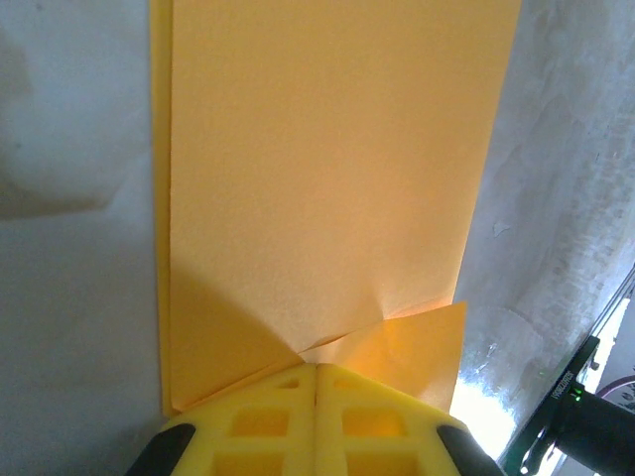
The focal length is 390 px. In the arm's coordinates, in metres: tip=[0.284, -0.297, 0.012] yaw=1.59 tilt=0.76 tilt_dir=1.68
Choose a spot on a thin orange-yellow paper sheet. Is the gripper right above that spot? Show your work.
Thin orange-yellow paper sheet: at (331, 121)
Where the gripper would land: (310, 380)
Offset right in the image ~ 0.004 m
Offset up in the image ~ 0.061 m
Image right, in the arm's axes = (cos(yaw), sin(yaw)) = (cos(1.59), sin(1.59)) = (-0.019, 1.000)
Image up, in the arm's axes = (-sin(yaw), cos(yaw)) = (-1.000, -0.019)
Move = offset right * image right + offset up * image up = 0.004 * (-0.019, 1.000) + 0.061 * (-1.000, -0.019) = (-0.061, 0.003) m
New position = tip + move = (0.284, -0.297) + (-0.061, 0.003) = (0.223, -0.294) m
Length of the move = sqrt((-0.061)**2 + 0.003**2) = 0.061 m
Lined up (within 0.02 m)? 0.061 >= 0.02, so no
